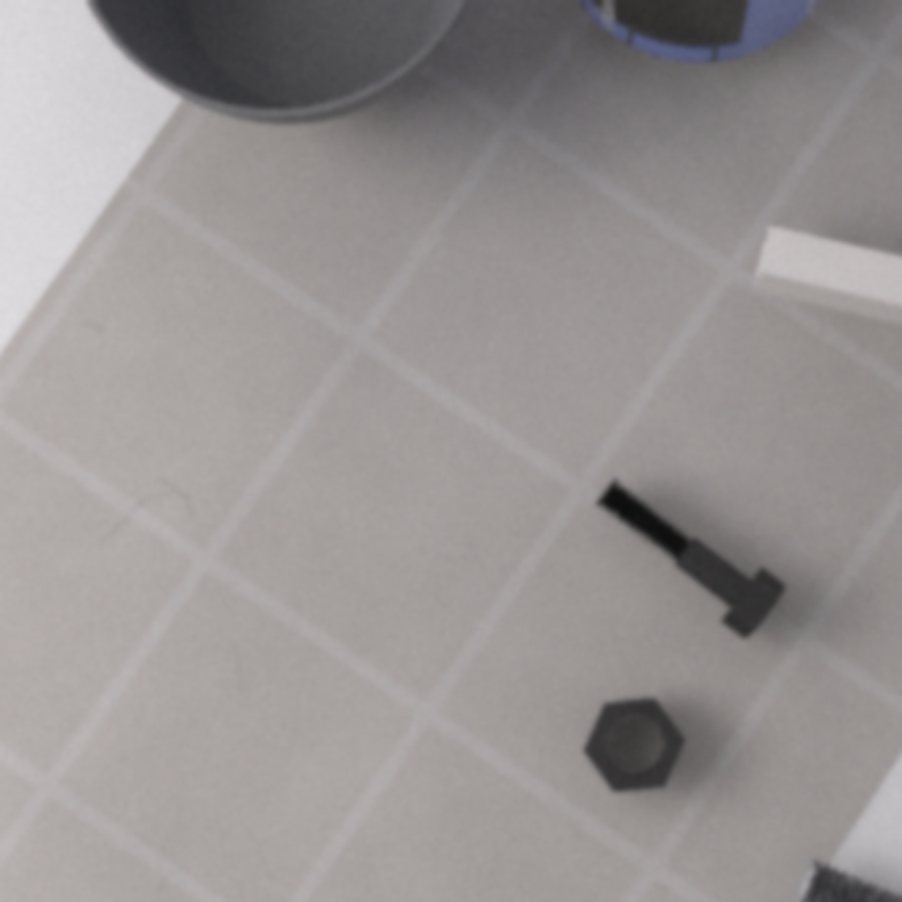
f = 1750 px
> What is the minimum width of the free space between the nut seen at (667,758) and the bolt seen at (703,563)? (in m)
0.021 m
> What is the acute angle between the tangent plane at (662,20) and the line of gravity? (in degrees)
0 degrees
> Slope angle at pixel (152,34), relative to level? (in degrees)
69 degrees
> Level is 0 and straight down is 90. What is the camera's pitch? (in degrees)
81 degrees
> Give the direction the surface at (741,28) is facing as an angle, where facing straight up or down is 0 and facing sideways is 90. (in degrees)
90 degrees
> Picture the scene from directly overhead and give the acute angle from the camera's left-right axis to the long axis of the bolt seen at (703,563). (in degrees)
38 degrees
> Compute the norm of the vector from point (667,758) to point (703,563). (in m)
0.042 m
